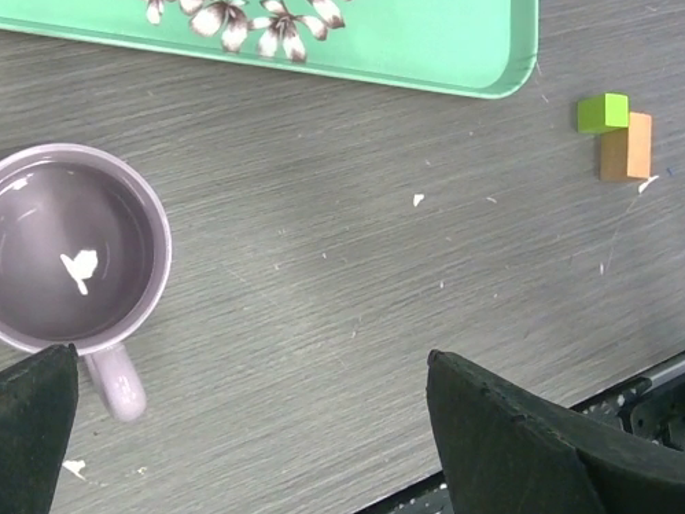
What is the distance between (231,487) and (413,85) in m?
0.28

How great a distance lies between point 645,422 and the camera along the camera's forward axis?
0.52m

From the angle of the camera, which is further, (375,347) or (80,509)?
(375,347)

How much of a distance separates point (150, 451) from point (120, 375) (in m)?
0.10

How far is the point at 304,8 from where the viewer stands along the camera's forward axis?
1.255ft

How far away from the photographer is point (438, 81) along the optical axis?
1.423 ft

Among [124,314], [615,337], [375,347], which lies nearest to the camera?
[124,314]

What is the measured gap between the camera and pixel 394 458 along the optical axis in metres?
0.41

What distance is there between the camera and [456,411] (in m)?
0.13

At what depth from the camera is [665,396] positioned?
53.0 centimetres

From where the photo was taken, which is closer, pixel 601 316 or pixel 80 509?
pixel 80 509

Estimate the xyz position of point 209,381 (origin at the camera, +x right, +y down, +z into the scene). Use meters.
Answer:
(-0.081, 0.075, 0.350)

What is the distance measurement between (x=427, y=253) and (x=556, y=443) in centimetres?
34.4

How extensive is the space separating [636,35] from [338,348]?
372 mm

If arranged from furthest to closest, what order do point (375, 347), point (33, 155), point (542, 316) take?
point (542, 316) > point (375, 347) > point (33, 155)

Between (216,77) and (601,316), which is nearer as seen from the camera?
(216,77)

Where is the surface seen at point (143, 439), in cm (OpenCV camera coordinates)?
(-11.6, 10.6, 33.0)

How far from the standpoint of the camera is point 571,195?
498 mm

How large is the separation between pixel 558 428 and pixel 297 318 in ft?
0.96

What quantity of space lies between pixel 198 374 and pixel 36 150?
16.8cm

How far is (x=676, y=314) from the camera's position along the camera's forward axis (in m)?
0.56

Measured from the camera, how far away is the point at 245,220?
1.194ft

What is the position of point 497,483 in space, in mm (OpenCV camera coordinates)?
(27, 40, 107)
